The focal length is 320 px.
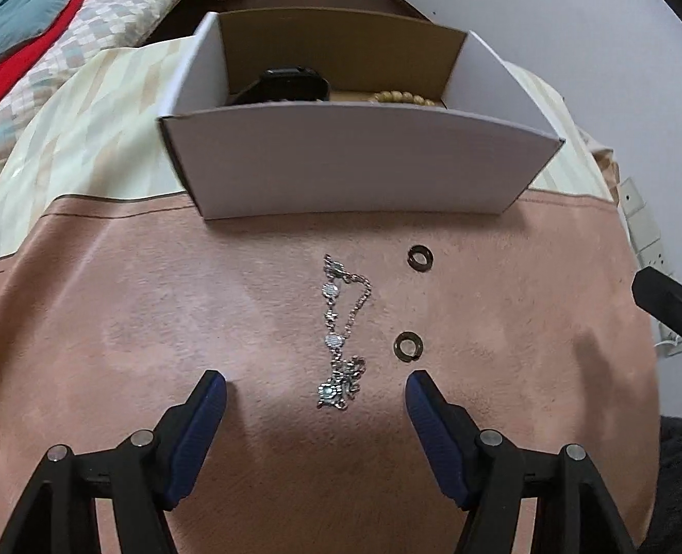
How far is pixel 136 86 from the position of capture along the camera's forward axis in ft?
0.607

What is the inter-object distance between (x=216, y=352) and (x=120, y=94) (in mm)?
231

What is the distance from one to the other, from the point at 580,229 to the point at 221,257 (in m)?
0.251

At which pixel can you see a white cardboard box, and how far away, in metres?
(353, 162), 0.128 metres

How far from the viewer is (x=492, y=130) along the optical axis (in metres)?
0.113

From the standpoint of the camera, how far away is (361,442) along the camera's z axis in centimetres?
11.9

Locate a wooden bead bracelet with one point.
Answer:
(405, 97)

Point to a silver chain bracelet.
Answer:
(338,337)

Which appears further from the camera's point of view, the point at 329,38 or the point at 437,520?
the point at 329,38

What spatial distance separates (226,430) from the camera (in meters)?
0.113

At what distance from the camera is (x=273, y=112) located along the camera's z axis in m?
0.096

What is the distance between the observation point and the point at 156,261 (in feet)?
0.451

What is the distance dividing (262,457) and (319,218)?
0.116 meters

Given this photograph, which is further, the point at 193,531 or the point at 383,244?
the point at 383,244

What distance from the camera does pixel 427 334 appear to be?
0.143 metres

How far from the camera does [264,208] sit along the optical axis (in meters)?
0.150

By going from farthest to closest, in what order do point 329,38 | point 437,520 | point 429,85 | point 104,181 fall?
point 429,85 → point 329,38 → point 104,181 → point 437,520

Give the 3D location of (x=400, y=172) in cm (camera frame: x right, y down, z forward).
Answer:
(2.8, -4.8, 13.7)

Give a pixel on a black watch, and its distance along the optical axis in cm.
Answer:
[294, 85], 17.1 cm

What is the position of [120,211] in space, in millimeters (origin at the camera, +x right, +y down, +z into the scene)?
(-123, -39, 144)

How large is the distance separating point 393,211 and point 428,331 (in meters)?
0.066
